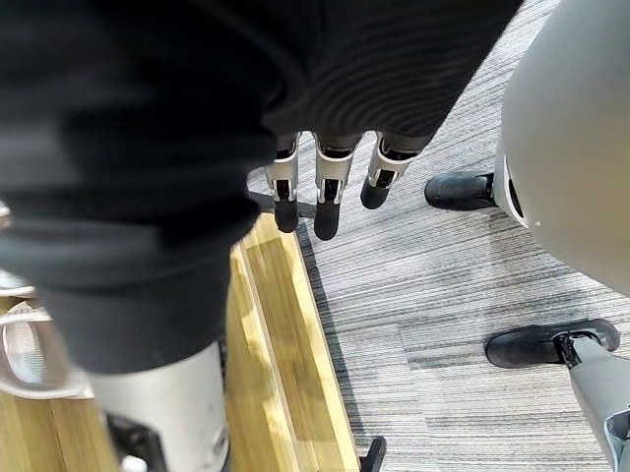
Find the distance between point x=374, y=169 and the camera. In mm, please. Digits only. 144
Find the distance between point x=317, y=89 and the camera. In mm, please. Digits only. 62
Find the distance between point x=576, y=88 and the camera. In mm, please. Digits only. 144
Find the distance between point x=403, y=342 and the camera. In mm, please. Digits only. 594
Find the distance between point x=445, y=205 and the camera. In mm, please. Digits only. 532
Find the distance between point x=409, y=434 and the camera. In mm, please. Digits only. 598
